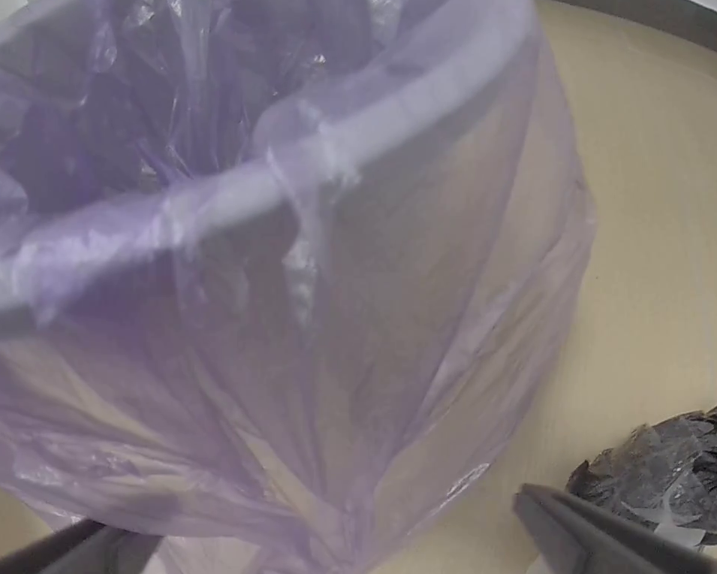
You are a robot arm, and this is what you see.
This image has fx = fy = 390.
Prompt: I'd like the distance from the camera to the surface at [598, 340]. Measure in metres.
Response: about 0.287m

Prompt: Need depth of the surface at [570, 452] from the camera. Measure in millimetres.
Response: about 242mm

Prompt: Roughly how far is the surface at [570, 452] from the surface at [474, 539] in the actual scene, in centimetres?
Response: about 9.2cm

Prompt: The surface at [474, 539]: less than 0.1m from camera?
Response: no

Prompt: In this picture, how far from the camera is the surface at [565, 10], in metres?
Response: about 0.690m

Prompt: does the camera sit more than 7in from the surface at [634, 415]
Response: yes

